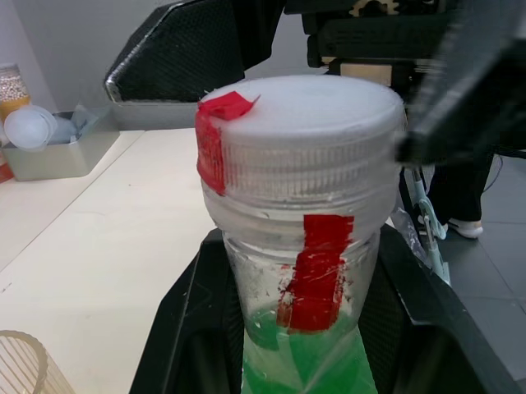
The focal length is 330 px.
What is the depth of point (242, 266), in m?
0.06
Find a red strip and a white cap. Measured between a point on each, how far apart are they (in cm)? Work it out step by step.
Red strip: at (311, 299), depth ≈ 5.9 cm
White cap: at (29, 126), depth ≈ 41.8 cm
Offset across the image ≈ 33.2 cm
Depth offset = 41.8 - 5.9 = 35.9 cm
Distance = √(offset across the image² + depth offset²) = √(33.2² + 35.9²) = 48.9 cm
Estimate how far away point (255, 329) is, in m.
0.07
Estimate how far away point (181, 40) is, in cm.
7.6
